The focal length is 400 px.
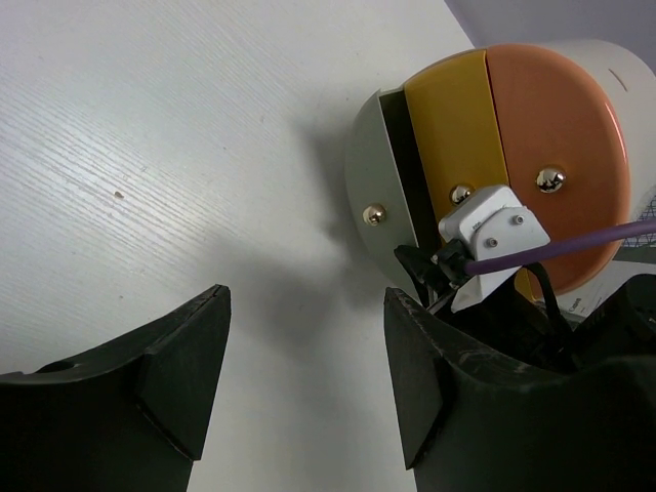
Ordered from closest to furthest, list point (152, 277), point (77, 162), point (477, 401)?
point (477, 401) → point (77, 162) → point (152, 277)

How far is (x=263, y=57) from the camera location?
15.52 inches

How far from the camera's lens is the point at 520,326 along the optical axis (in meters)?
0.266

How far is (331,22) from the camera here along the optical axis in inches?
17.65

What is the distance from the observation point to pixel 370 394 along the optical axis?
0.475 m

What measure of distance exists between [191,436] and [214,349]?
0.094 feet

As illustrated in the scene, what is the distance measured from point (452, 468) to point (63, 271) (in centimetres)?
30.1

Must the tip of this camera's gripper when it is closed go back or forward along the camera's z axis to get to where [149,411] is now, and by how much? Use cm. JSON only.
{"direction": "back", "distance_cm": 6.9}

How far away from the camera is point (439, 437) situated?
0.268 ft

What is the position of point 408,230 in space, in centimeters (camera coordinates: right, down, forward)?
(8.4, -1.9, 38.2)

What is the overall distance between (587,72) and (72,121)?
37.1 cm

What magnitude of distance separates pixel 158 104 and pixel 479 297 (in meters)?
0.289

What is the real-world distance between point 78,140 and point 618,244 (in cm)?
41.2

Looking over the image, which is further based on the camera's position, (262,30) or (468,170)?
(262,30)

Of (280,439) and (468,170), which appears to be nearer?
(468,170)

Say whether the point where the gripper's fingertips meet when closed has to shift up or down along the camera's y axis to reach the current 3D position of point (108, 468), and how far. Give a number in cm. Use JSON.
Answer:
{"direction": "down", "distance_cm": 2.2}

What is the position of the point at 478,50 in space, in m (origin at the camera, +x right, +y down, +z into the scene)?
(0.127, -0.160, 0.320)

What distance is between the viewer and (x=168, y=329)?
0.099 m

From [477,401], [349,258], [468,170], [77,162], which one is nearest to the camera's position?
[477,401]

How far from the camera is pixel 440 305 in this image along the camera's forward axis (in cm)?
27.5

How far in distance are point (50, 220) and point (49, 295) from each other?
5.3 centimetres

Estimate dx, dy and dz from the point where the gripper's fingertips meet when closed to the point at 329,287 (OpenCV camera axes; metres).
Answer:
(0.015, 0.024, 0.291)

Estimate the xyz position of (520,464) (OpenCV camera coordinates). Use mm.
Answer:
(27, 29, 54)

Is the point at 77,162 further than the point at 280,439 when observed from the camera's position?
No

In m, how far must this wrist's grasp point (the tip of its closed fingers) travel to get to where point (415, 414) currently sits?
0.062

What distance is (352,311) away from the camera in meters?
0.460

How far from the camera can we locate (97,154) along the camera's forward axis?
0.997 feet
